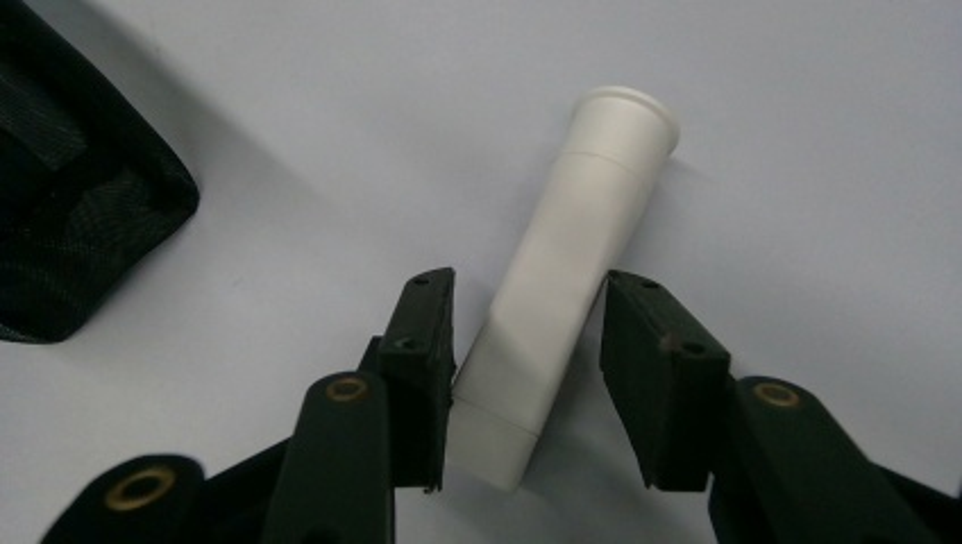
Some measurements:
The white tube seen at 568,261 width (mm)? Reply in plain English.
Looks like 16mm.
